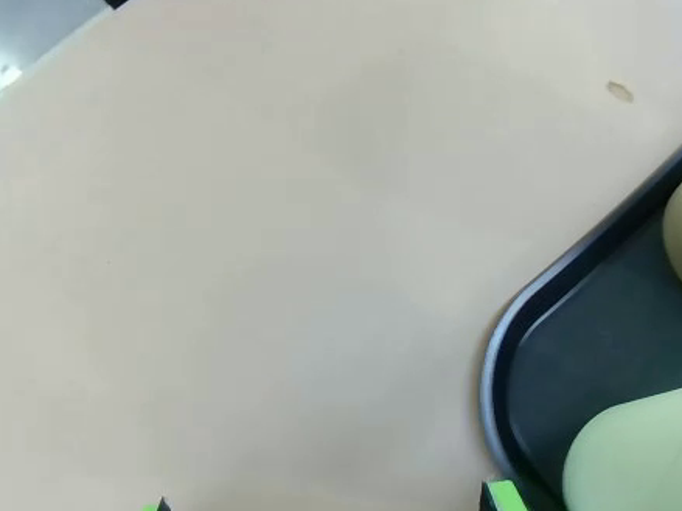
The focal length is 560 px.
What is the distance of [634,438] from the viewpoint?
15.4cm

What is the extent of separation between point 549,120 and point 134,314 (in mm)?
227

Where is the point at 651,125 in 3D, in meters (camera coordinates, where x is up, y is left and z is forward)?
(0.072, -0.165, 0.262)

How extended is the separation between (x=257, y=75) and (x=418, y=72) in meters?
0.09

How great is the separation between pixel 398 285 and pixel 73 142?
0.20m

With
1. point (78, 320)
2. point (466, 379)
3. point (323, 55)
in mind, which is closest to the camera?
point (466, 379)

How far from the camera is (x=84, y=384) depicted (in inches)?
9.78

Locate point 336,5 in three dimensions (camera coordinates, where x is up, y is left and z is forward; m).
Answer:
(0.143, 0.001, 0.298)

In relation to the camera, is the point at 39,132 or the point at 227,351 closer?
the point at 227,351

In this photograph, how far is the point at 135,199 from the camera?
27.4 cm

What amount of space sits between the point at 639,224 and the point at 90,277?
0.894ft

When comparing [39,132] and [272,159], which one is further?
[39,132]

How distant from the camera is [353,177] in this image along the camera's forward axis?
266 mm

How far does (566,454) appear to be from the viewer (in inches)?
8.65

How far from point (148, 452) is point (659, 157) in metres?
0.29

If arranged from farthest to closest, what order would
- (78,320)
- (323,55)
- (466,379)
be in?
1. (323,55)
2. (78,320)
3. (466,379)

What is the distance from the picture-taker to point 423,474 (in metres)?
0.23

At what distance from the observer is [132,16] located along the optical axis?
1.024 feet

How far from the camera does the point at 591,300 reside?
24.0 cm

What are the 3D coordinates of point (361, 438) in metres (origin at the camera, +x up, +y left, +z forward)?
(-0.079, -0.009, 0.232)

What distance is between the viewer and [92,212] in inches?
10.81

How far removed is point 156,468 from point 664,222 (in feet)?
0.88
